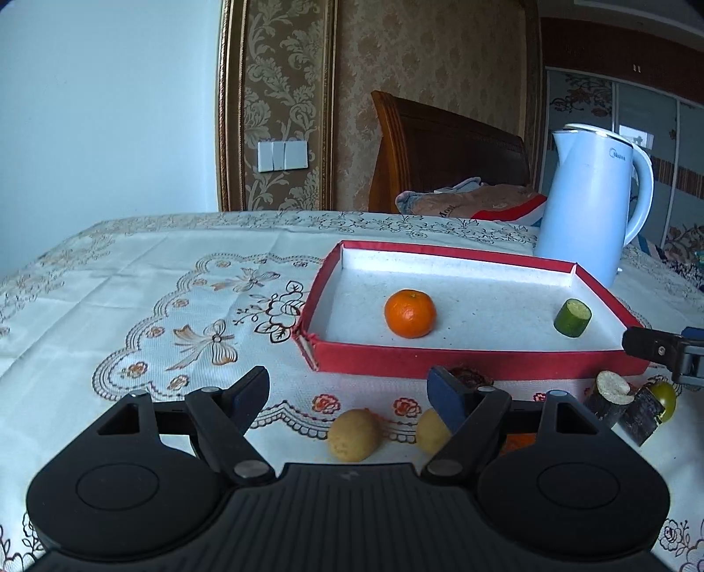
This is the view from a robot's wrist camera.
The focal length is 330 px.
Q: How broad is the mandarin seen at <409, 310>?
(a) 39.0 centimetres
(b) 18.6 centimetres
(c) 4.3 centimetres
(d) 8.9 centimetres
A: (c) 4.3 centimetres
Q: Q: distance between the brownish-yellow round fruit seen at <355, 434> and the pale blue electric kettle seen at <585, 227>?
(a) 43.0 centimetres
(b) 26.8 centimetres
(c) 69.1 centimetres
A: (a) 43.0 centimetres
